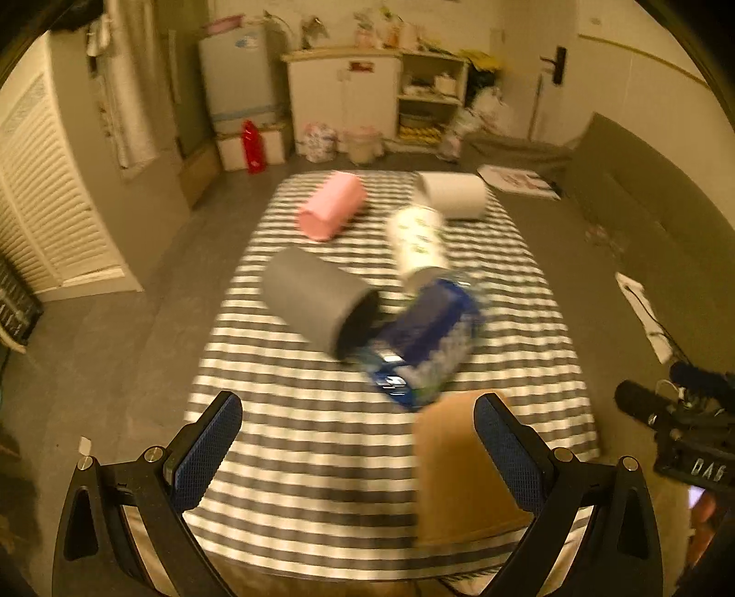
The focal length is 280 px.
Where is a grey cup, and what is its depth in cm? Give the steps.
Location: (317, 299)
Endpoints: (299, 333), (336, 267)
Span in pixels = sqrt((336 - 299)^2 + (333 - 267)^2) = 76 px
Actual span ≈ 6.2 cm
Depth = focal length * actual span / span in pixels = 280 * 6.2 / 76 = 22.8 cm
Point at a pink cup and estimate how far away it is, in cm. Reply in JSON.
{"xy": [331, 206], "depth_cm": 32.8}
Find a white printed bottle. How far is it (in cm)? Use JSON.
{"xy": [418, 239], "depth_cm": 26.7}
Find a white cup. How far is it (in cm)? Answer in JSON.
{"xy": [454, 195], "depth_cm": 34.1}
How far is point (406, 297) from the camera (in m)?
0.295
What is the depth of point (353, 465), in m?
0.192
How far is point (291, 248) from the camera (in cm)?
24.9
